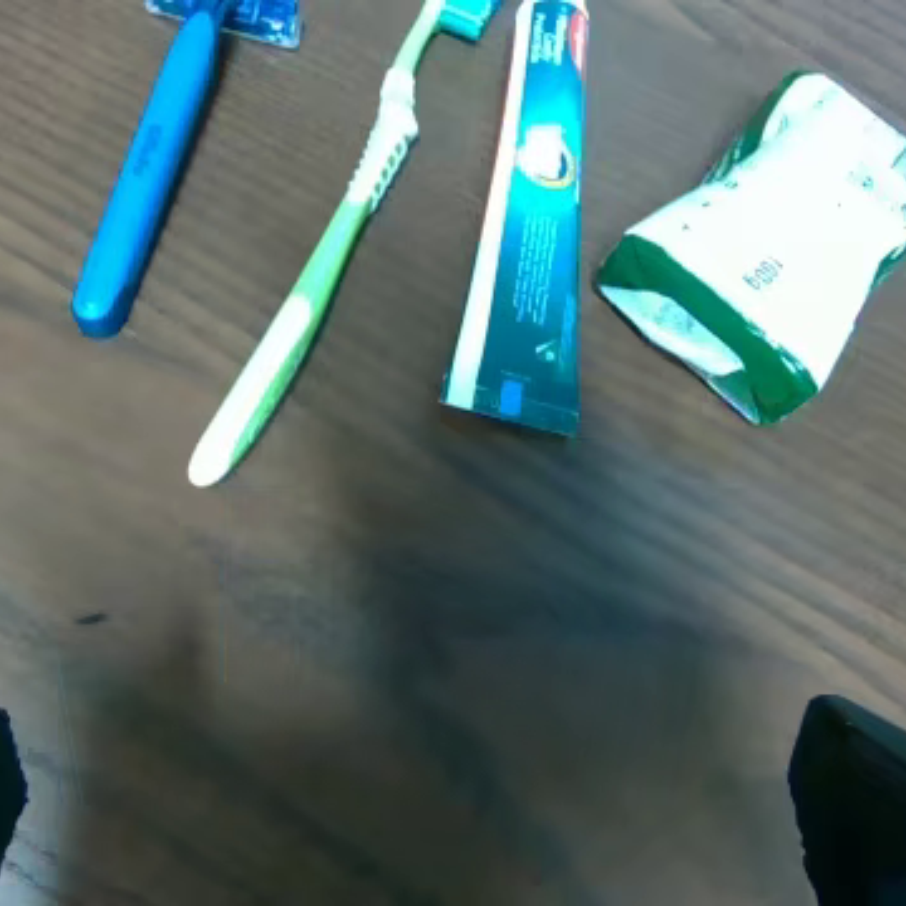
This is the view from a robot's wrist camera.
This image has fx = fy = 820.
the green Dettol soap packet - width (m)	0.046
depth of the green Dettol soap packet (m)	0.183
